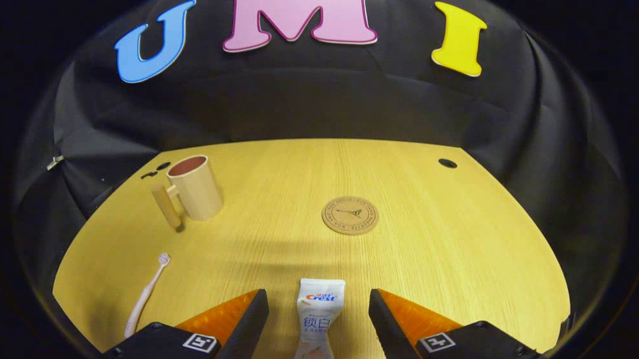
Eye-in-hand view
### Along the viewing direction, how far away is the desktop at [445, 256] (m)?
0.237 m

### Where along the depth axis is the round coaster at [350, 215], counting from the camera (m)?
0.323 m

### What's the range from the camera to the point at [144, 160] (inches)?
23.4 in

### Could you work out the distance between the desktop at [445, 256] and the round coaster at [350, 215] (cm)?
16.9 cm

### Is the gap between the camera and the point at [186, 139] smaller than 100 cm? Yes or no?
Yes

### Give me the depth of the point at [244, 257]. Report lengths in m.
0.251 m

